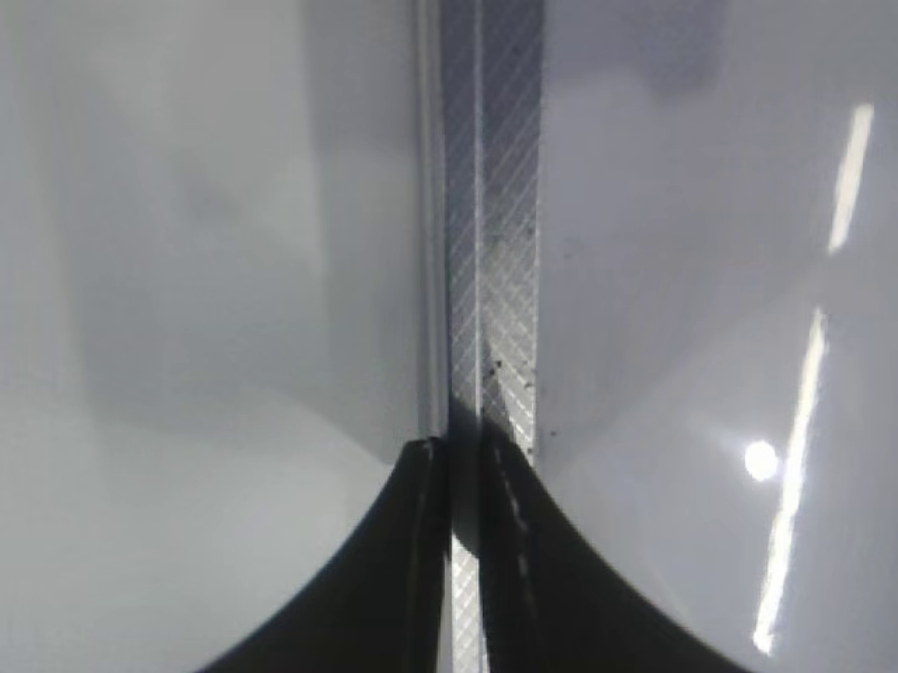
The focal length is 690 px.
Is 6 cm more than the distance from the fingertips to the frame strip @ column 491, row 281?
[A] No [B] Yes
B

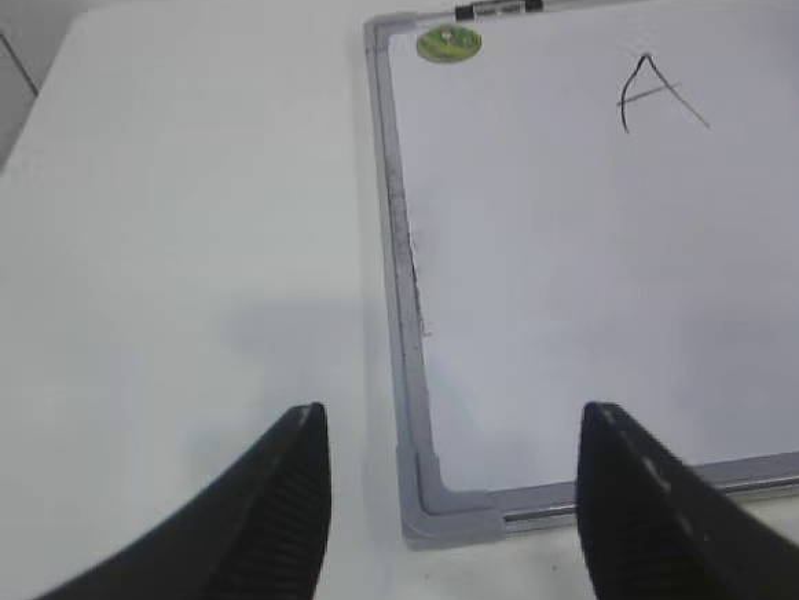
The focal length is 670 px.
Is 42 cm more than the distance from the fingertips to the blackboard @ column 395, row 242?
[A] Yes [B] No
A

